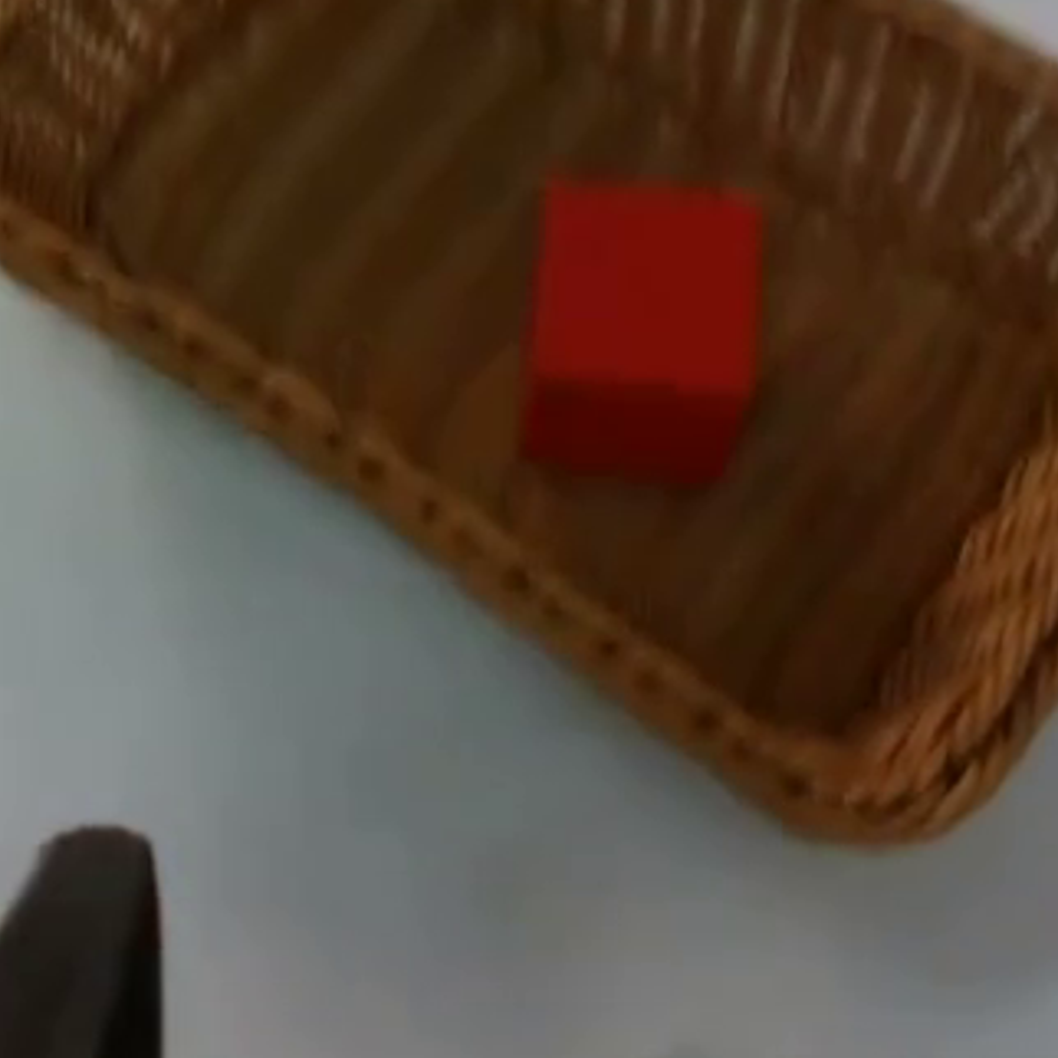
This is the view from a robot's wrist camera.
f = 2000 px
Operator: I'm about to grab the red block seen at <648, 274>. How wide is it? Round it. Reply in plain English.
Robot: 2 inches, roughly.
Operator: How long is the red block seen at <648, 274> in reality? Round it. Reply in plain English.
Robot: Roughly 3 inches at its longest.
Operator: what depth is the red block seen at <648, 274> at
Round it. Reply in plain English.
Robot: I'd estimate 18 inches.
